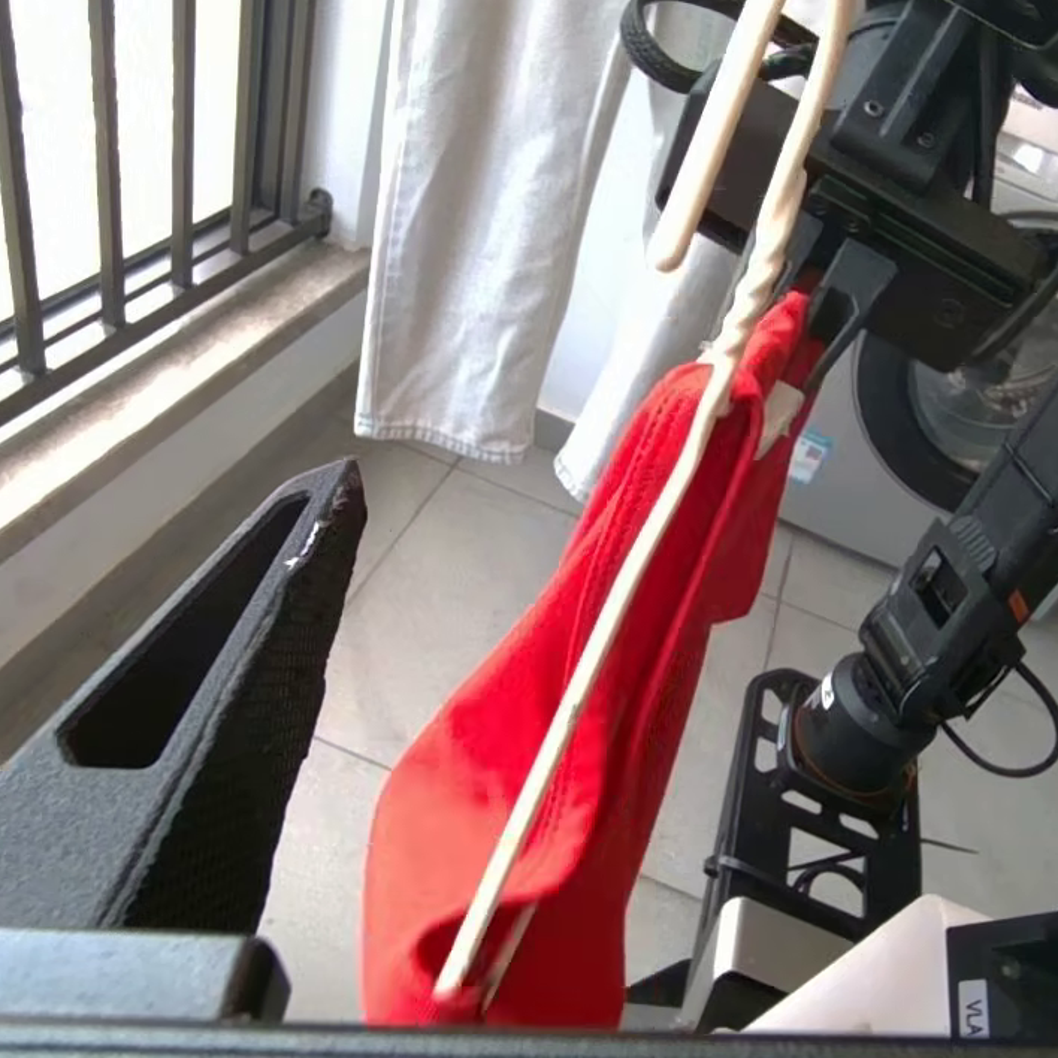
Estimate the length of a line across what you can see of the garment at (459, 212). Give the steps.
Actual size ~ 19.4 cm
Edge pixels: (378, 205), (584, 224)
Apparent size = sqrt((584 - 378)**2 + (224 - 205)**2) = 207 px
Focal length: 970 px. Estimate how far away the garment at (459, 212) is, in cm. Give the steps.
Distance from the camera = focal length * actual size / apparent size = 970 * 19.4 / 207 = 90.9 cm
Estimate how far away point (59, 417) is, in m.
1.08
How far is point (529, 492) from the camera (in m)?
1.70
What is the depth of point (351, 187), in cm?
154.6
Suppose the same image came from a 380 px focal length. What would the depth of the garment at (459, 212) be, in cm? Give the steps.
Distance from the camera = focal length * actual size / apparent size = 380 * 19.4 / 207 = 35.6 cm
